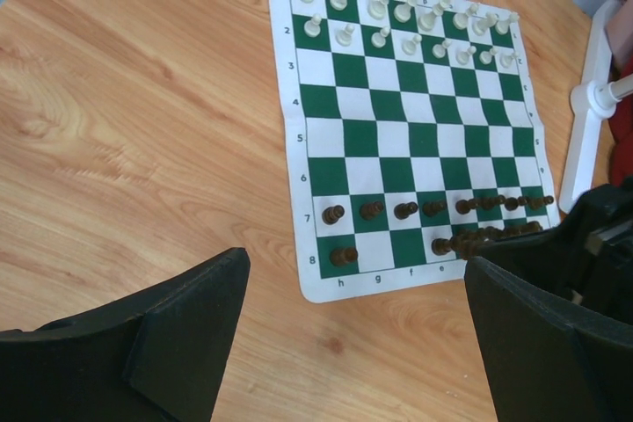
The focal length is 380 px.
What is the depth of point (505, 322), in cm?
10.8
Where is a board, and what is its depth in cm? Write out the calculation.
Position in the image: (416, 127)
Edges: (405, 23), (432, 282)
Apparent span = sqrt((432 - 405)^2 + (282 - 23)^2) = 260 px
Actual span: about 28.6 cm
Depth = focal length * actual span / apparent span = 380 * 28.6 / 260 = 41.8 cm
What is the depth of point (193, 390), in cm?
10.4
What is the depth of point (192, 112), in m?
0.316
